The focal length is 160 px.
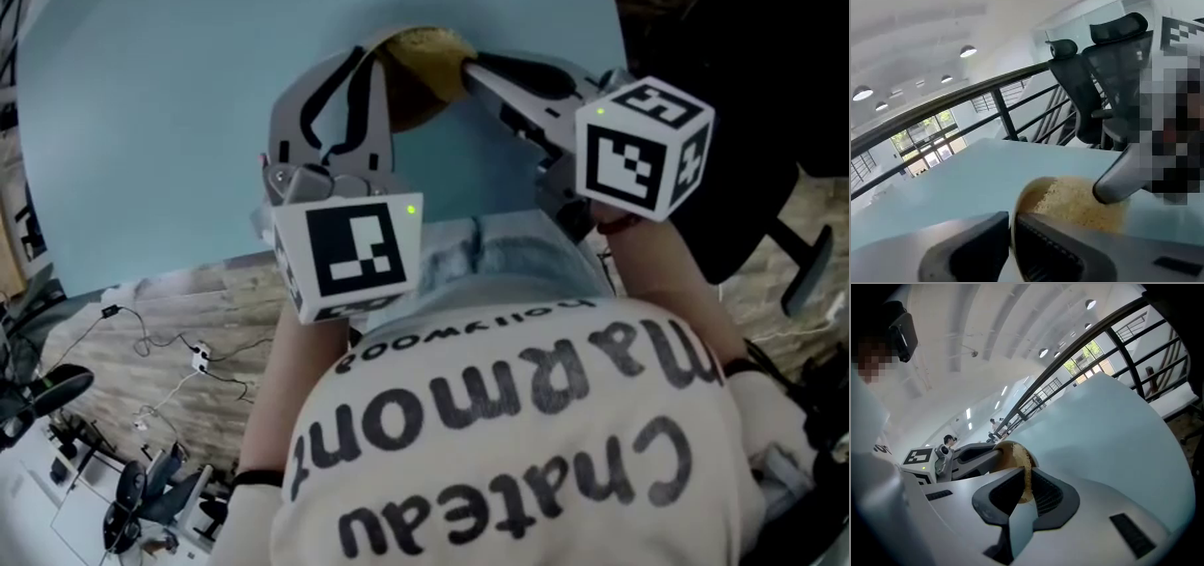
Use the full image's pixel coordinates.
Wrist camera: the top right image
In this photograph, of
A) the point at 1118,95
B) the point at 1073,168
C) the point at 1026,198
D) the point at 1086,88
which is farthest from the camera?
the point at 1086,88

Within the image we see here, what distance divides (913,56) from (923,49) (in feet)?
1.301

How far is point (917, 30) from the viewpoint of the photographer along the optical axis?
2.952 m

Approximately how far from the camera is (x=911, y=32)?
2.896 m

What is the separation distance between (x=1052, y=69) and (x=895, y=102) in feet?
18.819

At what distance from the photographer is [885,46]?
2.674m

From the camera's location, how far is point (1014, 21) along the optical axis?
3689mm

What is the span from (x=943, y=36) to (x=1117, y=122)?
5.266m

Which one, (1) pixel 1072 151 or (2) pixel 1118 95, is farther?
(2) pixel 1118 95

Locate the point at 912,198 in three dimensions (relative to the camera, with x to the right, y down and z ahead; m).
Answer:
(-0.325, 0.169, 0.368)

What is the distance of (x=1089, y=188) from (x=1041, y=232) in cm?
8.0

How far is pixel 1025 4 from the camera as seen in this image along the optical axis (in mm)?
3240

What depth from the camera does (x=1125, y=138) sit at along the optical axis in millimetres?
395

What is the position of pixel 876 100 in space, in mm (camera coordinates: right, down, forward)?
(-4894, -1350, 3709)

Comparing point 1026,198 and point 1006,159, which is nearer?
point 1026,198

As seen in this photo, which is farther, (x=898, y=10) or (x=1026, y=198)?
(x=898, y=10)

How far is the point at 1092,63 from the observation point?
2.469ft

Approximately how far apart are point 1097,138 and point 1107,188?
1.010 m

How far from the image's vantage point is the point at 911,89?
4.434 metres

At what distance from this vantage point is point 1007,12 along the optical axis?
3.575 metres

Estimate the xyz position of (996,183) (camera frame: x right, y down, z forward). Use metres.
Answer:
(-0.068, 0.096, 0.343)

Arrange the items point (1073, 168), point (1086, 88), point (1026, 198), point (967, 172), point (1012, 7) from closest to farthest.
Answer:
point (1026, 198), point (1073, 168), point (967, 172), point (1086, 88), point (1012, 7)

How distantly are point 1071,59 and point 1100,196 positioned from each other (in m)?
1.093
